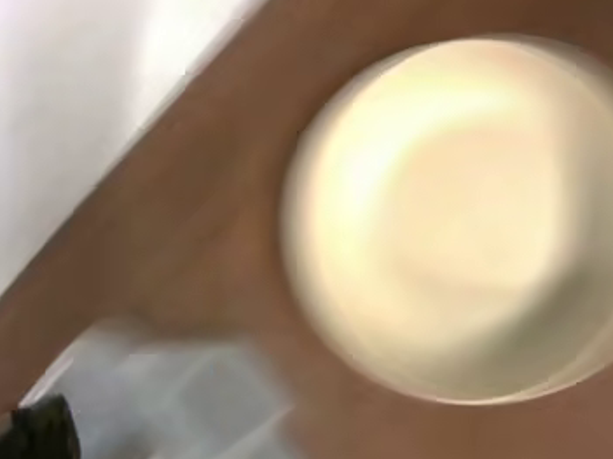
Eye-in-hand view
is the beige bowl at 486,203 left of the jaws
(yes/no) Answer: No
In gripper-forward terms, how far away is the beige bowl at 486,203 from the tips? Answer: Around 25.4 centimeters
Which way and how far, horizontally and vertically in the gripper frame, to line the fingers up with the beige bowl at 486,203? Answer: Right: 8.4 centimeters, then down: 6.6 centimeters
